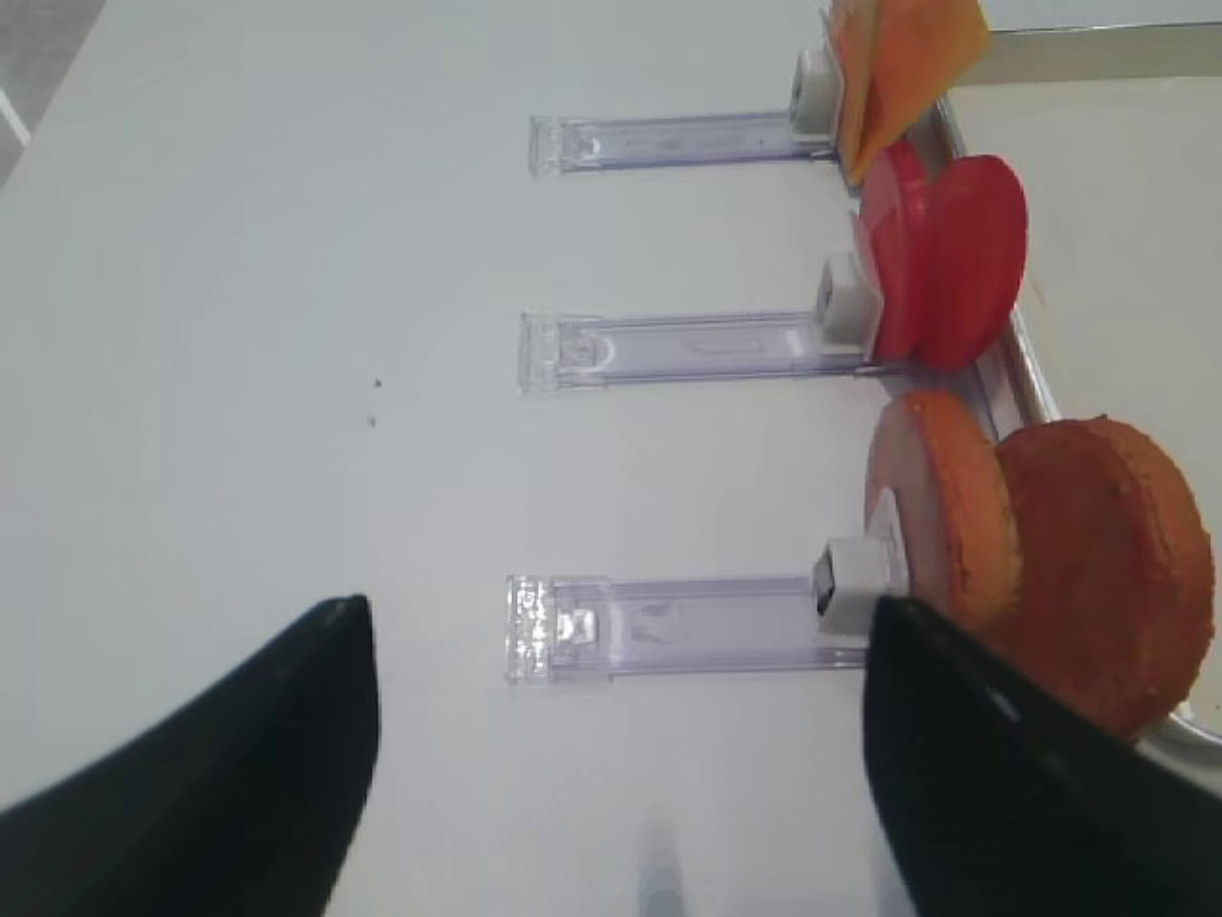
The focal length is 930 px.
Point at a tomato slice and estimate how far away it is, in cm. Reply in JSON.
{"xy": [978, 201], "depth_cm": 33.4}
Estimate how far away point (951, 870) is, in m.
0.094
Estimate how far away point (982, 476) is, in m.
0.246
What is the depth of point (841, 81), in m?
0.443
